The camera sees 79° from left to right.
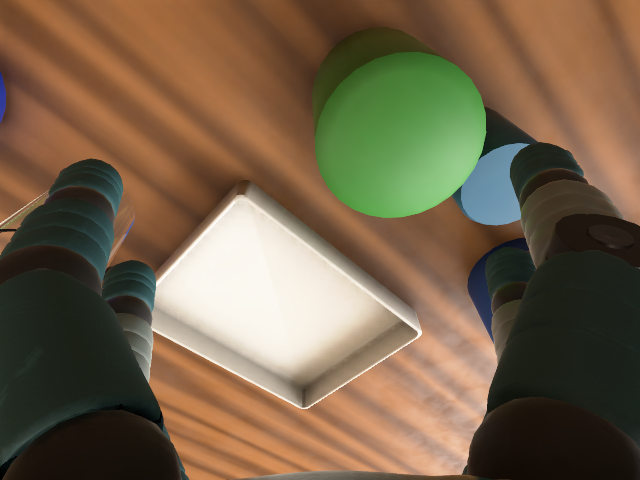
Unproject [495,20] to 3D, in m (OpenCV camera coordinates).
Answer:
(0.113, -0.141, 0.251)

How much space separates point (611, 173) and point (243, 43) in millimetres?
300

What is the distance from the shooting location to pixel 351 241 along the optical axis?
34.6 centimetres

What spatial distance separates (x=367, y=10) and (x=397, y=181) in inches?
4.83

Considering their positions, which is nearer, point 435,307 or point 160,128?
point 160,128

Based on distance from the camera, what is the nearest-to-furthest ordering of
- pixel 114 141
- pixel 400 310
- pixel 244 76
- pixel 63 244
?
1. pixel 63 244
2. pixel 244 76
3. pixel 114 141
4. pixel 400 310

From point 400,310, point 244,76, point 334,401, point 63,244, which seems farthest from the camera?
point 334,401

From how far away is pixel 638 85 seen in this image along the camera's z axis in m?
0.276

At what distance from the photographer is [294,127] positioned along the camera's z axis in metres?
0.288

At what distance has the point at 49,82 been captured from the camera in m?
0.267

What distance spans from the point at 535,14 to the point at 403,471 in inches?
23.19

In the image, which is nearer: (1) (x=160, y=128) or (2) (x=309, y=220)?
(1) (x=160, y=128)

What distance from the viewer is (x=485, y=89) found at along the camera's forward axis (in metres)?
0.275

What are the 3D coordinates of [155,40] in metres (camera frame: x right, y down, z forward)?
(-0.107, -0.129, 0.254)

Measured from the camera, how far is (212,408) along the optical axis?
481 millimetres

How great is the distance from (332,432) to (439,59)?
48.1 cm

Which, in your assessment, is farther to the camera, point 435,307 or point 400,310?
point 435,307

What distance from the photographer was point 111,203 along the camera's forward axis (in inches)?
4.14

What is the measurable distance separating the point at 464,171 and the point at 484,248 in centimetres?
17.4

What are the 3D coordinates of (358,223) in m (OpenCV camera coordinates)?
(0.033, -0.014, 0.335)

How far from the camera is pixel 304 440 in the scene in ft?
1.728

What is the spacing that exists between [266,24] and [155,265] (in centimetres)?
22.5

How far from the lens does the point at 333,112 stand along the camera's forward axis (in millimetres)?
185
